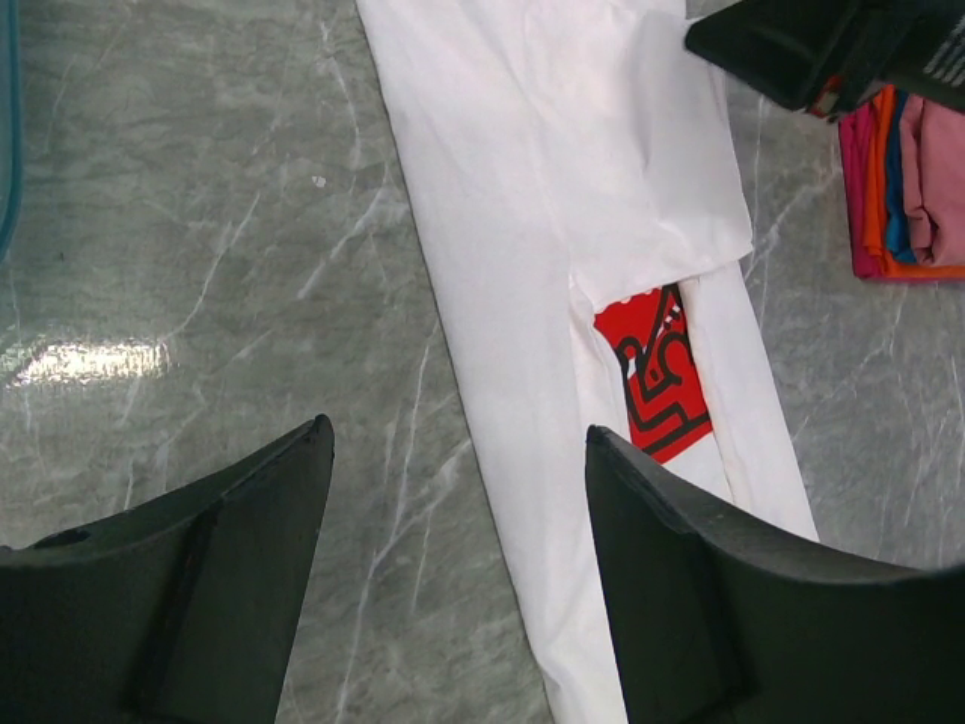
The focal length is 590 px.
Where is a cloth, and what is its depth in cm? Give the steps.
Location: (896, 233)
Edges: (894, 112), (901, 261)
Size in pixels = sqrt((901 - 894)^2 + (261 - 112)^2) = 149 px
Physical size: about 14.1 cm
Depth = focal length * physical size / size in pixels = 590 * 14.1 / 149 = 55.8 cm
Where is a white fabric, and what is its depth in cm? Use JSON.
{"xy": [561, 128], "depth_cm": 40.5}
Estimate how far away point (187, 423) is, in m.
0.282
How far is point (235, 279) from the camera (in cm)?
29.8
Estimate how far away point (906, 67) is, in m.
0.274
